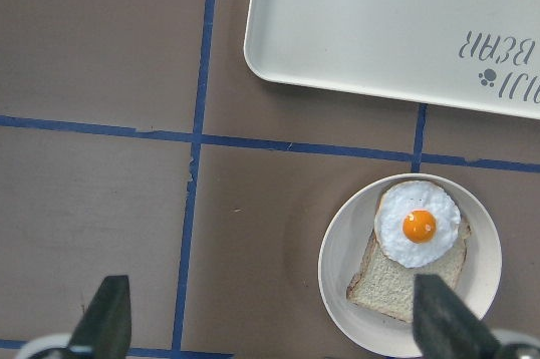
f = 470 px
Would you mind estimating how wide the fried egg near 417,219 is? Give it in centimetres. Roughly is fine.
About 9 cm

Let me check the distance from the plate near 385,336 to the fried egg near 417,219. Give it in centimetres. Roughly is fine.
About 14 cm

